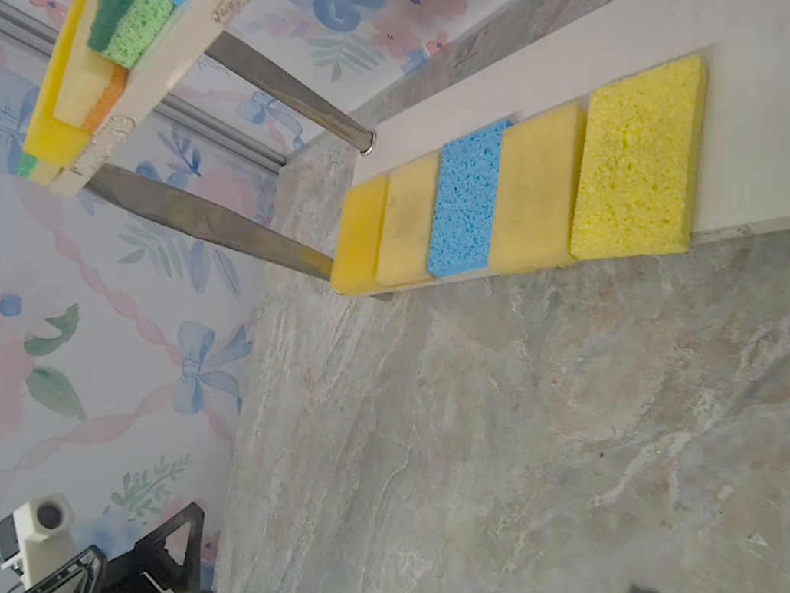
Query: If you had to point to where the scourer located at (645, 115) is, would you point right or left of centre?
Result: right
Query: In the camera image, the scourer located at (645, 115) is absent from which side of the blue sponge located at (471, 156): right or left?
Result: left
